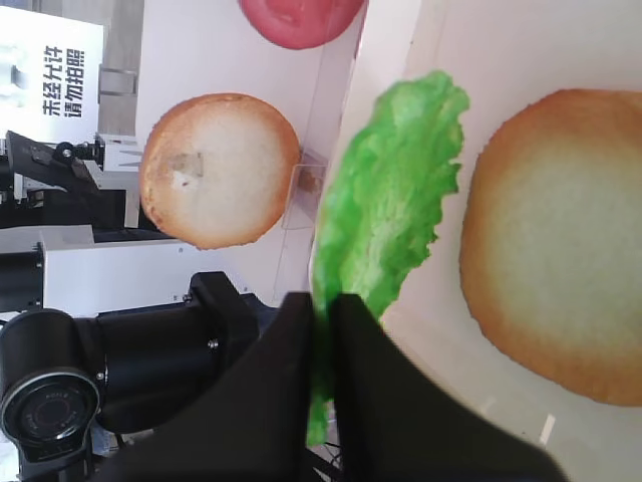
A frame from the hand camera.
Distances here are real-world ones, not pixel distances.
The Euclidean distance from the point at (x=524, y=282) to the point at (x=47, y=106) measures 115.0 inches.
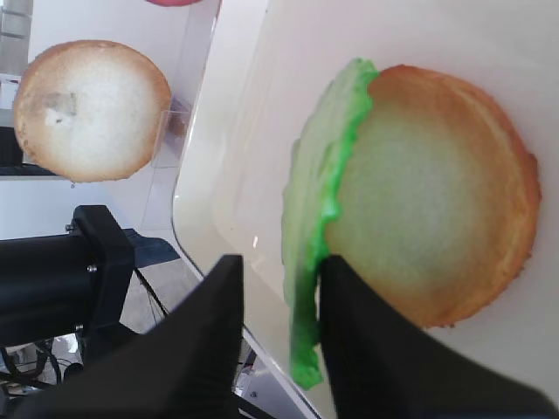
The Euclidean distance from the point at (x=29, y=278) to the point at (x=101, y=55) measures 9.0 inches.
